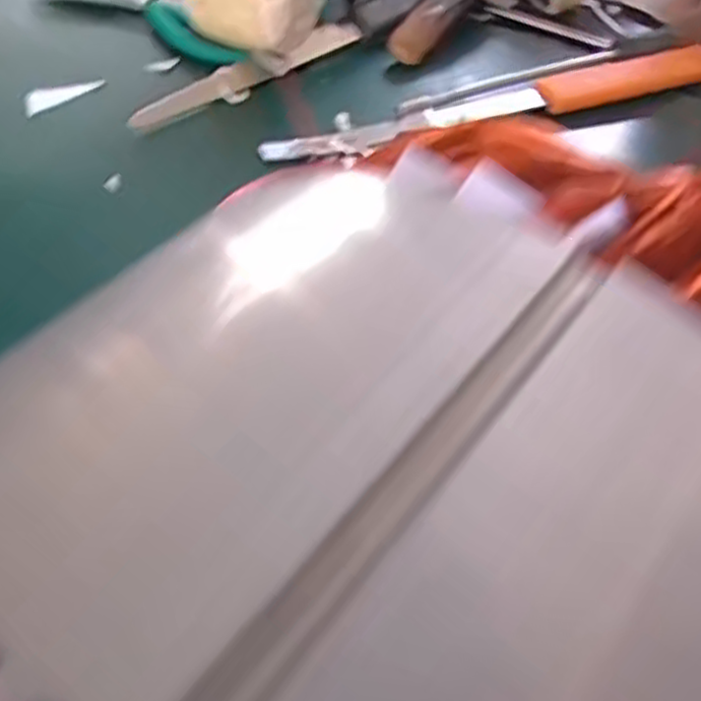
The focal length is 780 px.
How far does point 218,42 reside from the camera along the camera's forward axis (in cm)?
44.3

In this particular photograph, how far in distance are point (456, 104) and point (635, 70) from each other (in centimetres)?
11.3

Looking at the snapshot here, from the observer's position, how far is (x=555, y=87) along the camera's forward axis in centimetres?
44.1

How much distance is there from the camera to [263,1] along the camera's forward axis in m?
0.404

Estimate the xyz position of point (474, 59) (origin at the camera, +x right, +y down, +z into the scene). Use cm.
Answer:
(7.9, -18.6, 49.4)

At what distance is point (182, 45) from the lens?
45.1 centimetres

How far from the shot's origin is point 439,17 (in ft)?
1.556

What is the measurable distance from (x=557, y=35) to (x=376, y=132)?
0.188m

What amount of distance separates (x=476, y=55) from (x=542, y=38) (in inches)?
2.07

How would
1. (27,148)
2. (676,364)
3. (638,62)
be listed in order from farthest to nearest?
1. (638,62)
2. (27,148)
3. (676,364)

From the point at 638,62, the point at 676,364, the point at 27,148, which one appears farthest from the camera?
the point at 638,62

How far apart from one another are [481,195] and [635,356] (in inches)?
1.57

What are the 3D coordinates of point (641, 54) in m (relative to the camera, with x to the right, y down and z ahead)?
(0.178, -0.181, 0.477)

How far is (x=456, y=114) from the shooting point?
0.430 meters

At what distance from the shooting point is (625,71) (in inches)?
17.79

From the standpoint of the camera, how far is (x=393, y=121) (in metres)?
0.411

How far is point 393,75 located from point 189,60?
12.3 cm

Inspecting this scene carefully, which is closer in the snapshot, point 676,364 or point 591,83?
point 676,364

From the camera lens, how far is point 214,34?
437mm

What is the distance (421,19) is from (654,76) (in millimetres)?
140

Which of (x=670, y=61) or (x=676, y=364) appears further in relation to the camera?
(x=670, y=61)

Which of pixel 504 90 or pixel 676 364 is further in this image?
pixel 504 90

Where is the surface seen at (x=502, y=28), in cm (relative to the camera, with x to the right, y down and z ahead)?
(10.1, -21.4, 51.6)
